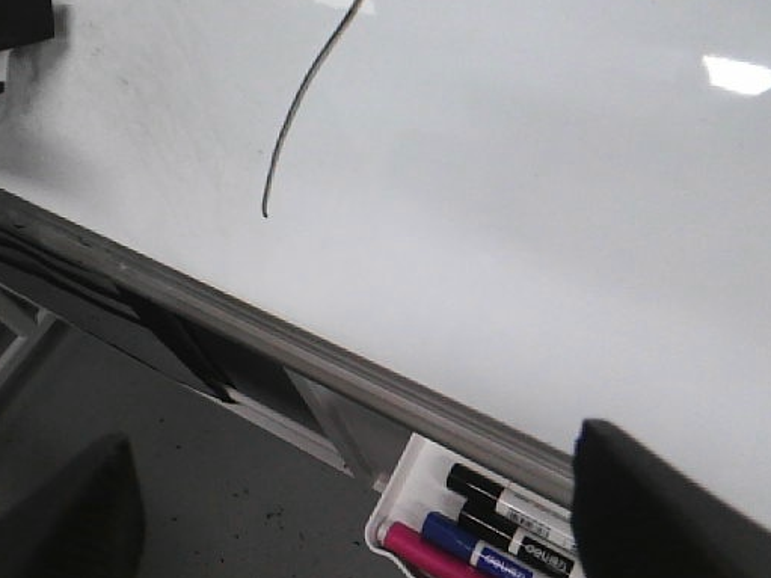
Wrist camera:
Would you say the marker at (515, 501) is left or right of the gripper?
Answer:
Right.
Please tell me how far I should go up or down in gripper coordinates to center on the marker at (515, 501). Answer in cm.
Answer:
18.8 cm down.
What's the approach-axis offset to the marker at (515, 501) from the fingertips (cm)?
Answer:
24.3 cm.
